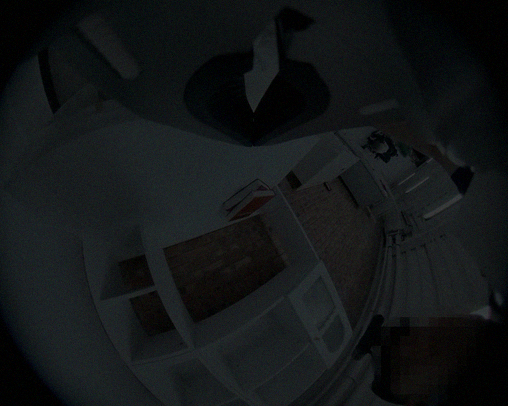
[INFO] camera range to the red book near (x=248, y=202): 50.4 cm
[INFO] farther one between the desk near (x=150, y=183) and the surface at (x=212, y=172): the surface at (x=212, y=172)
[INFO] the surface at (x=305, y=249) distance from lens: 62.3 cm
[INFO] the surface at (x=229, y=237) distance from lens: 75.2 cm
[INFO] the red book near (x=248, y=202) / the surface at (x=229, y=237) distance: 35.8 cm
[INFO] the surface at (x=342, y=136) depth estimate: 174.8 cm
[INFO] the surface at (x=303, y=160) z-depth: 106.8 cm
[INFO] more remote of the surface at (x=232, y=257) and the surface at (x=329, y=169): the surface at (x=329, y=169)
